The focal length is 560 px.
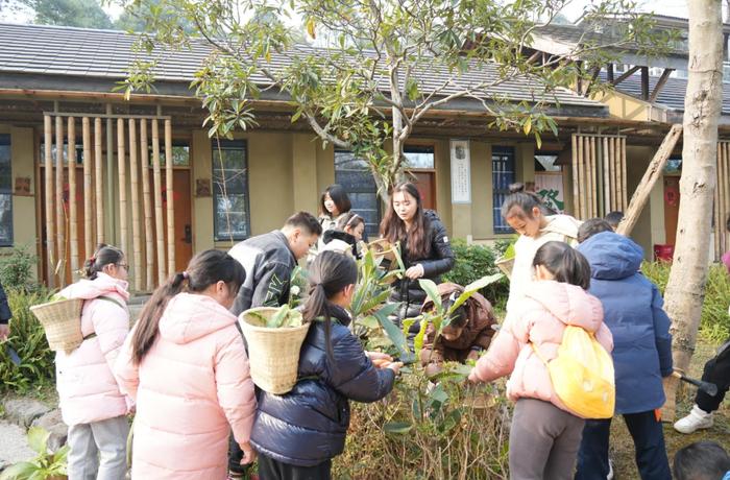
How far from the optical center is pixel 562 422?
7.81 ft

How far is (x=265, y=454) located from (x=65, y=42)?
1082 centimetres

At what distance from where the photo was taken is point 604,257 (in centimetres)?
300

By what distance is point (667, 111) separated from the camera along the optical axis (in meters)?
10.7

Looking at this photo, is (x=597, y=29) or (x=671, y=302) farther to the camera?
(x=597, y=29)

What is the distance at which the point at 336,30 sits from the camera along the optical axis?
5918mm

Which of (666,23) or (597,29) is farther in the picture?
(666,23)

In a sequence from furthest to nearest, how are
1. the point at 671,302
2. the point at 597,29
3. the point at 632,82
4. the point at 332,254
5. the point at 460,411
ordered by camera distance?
the point at 632,82 > the point at 597,29 > the point at 671,302 > the point at 460,411 > the point at 332,254

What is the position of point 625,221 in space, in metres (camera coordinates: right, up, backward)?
(4.19, 0.29, -9.05)

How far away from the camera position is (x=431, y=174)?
37.3 ft

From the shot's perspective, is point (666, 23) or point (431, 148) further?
point (666, 23)

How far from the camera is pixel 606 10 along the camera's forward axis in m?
6.99

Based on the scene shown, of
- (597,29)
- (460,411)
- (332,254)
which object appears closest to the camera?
(332,254)

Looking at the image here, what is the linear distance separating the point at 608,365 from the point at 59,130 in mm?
7703

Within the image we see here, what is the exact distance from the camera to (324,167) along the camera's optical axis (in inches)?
414

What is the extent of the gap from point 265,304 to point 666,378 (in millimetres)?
2501

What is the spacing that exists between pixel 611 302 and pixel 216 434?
2.10 m

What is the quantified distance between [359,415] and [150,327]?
4.04 feet

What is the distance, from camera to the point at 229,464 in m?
3.08

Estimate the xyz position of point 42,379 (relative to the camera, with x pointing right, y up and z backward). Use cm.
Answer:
(-310, -134, -539)

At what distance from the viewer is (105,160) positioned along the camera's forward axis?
9422mm

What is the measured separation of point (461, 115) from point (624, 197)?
4016 mm

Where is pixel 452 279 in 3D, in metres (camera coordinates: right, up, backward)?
(1.35, -0.60, -8.68)
